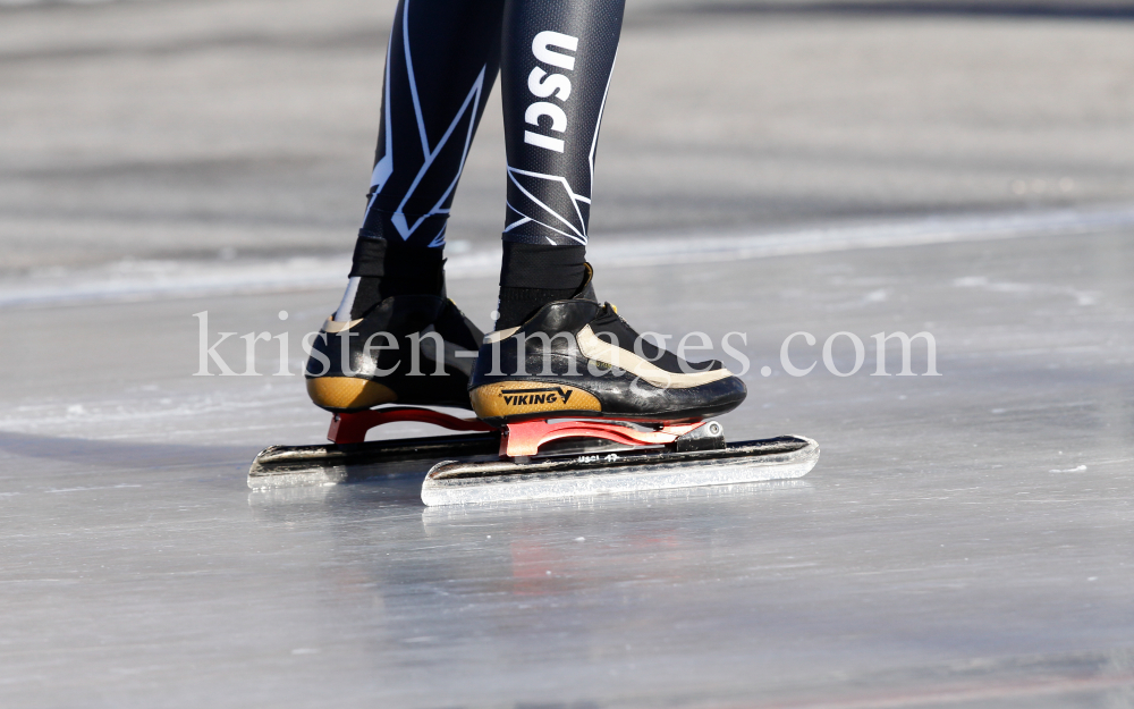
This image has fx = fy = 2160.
[request] What depth does the camera see the black ankle cuff at column 398, row 266 at? (in m) Return JSON.
[reply] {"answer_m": 2.27}
[request] I wonder which is bigger, the black skating boot at column 593, row 370 or the long skate blade at column 616, row 473. Return JSON.
[reply] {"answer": "long skate blade"}
[request] If I drew a straight line from the long skate blade at column 616, row 473 to the black ankle cuff at column 398, row 266, how long would it be? (in m) Return JSON.
[reply] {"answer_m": 0.34}
[request] Okay, and how long is the black ankle cuff at column 398, row 266? (in m) Return JSON.
[reply] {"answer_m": 0.10}
